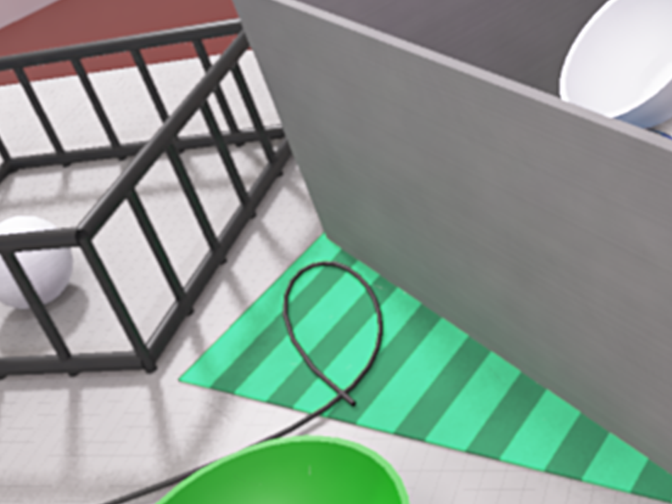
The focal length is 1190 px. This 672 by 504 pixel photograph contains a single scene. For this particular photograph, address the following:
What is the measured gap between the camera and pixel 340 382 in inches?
23.60

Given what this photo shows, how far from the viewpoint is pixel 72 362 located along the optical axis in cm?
67.9

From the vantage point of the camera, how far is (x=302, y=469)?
0.524 meters

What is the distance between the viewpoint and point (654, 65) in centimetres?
61.1

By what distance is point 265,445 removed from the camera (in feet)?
1.727

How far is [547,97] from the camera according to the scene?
41.0 centimetres

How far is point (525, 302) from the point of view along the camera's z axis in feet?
1.685

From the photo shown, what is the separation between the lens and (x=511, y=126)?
438 mm
